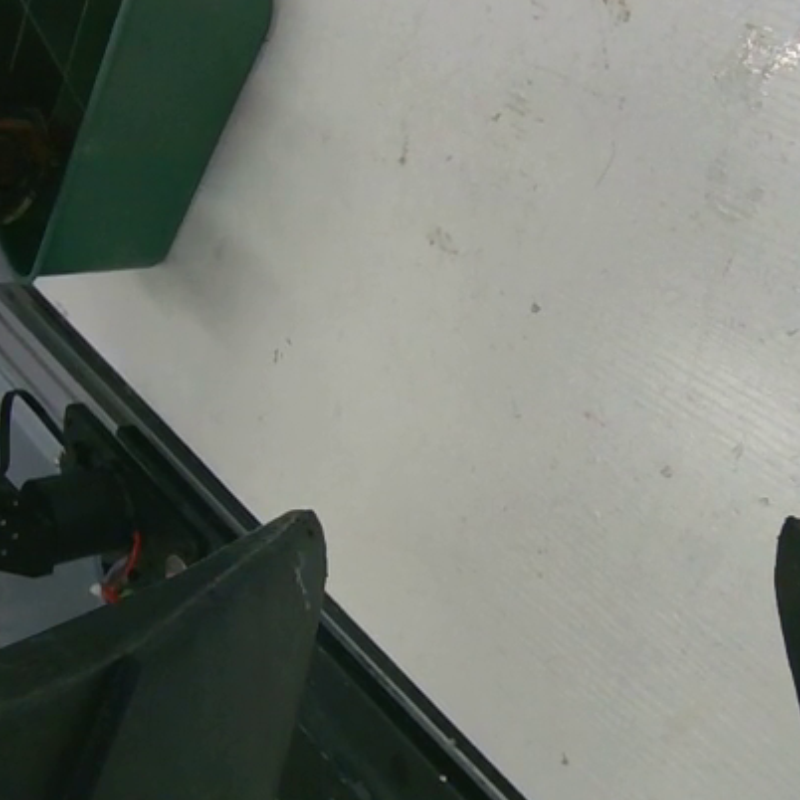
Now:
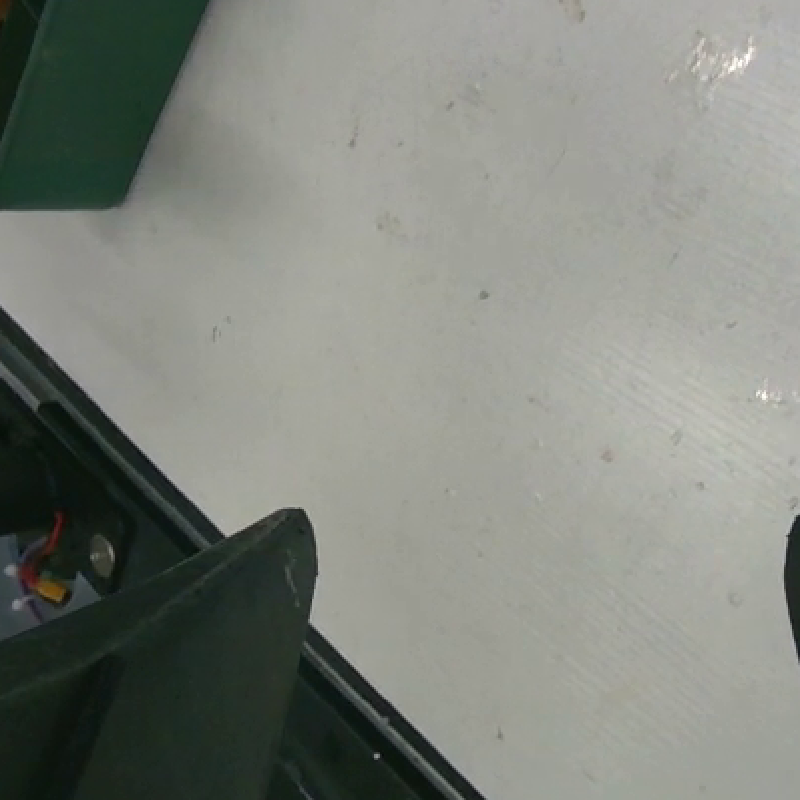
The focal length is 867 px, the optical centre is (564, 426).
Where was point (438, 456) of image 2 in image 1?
[495, 474]
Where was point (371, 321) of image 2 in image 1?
[425, 338]
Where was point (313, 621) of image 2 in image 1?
[379, 642]
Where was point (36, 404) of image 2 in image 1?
[115, 428]
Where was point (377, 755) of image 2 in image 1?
[444, 778]
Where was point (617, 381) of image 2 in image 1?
[675, 393]
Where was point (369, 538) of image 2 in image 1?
[429, 557]
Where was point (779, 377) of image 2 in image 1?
out of view
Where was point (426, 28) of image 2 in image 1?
[471, 39]
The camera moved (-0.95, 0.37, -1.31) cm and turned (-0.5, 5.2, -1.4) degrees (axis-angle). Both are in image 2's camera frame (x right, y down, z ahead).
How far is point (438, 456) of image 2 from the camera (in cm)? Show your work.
In image 1: (495, 474)
Lens distortion: small
Corrected for the turn = (495, 474) rotated by (0.5, -5.2, 1.4) degrees = (414, 464)
Disparity in x = 414 - 438 = -24 px
Pixels from centre = 414 - 564 = -150 px
Depth = (focal length · move right - pixels from centre · move ahead) / disparity = (867 · (-0.95) - (-150) · (-1.31)) / (-24) = (-823.65 - 196.5) / (-24) = -1020.15 / (-24) = 42.5 cm
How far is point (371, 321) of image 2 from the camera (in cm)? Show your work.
In image 1: (425, 338)
Lens distortion: small
Corrected for the turn = (425, 338) rotated by (0.5, -5.2, 1.4) degrees = (345, 324)
Disparity in x = 345 - 371 = -26 px
Pixels from centre = 345 - 564 = -219 px
Depth = (focal length · move right - pixels from centre · move ahead) / disparity = (867 · (-0.95) - (-219) · (-1.31)) / (-26) = (-823.65 - 286.89) / (-26) = -1110.54 / (-26) = 42.7 cm
